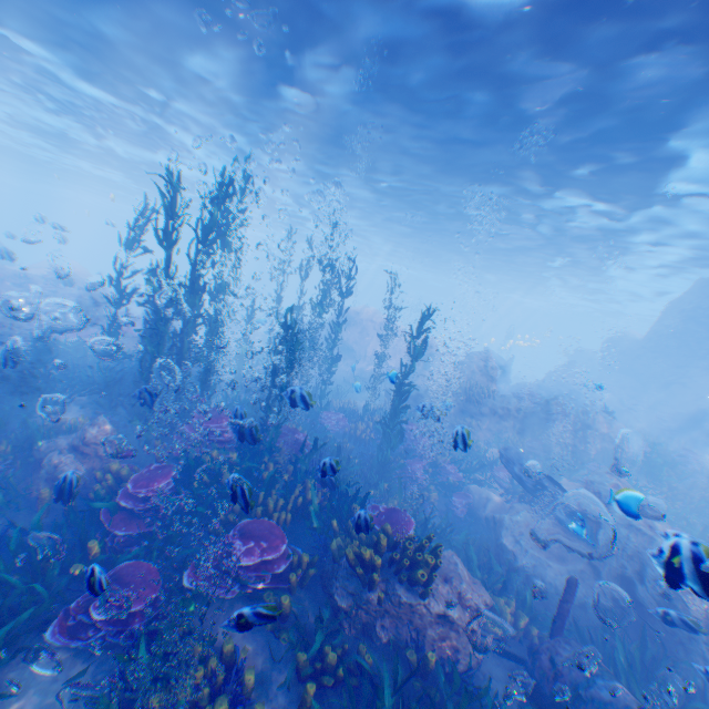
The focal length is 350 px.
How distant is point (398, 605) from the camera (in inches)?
235

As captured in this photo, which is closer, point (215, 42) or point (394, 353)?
point (215, 42)

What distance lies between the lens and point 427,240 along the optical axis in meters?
32.8

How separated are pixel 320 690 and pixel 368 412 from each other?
10298mm

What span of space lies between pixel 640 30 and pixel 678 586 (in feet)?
34.9

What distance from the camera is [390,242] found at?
37344 millimetres

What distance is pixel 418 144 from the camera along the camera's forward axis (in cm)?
1497

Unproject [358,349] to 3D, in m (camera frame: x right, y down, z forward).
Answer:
(0.28, -0.36, 25.84)

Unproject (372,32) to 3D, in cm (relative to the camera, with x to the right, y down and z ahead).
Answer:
(49, -857, 944)

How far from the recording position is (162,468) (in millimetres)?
7453

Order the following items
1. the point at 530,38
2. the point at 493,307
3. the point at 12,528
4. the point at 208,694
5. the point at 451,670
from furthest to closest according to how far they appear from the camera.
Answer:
1. the point at 493,307
2. the point at 530,38
3. the point at 12,528
4. the point at 451,670
5. the point at 208,694

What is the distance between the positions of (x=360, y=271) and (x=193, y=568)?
76.6 m

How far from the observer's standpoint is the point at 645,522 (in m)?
9.55

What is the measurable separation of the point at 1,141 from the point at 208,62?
3412cm

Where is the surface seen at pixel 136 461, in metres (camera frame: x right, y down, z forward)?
(-5.59, 2.75, 9.11)

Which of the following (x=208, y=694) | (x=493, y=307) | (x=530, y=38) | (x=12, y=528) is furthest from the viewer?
(x=493, y=307)

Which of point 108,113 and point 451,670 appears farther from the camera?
point 108,113

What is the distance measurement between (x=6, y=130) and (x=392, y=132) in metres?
32.9

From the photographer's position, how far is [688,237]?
18.2 m

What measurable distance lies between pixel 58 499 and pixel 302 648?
4942 mm

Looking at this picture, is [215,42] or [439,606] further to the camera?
[215,42]

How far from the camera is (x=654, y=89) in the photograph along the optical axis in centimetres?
918

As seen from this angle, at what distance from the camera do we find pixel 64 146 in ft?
94.3
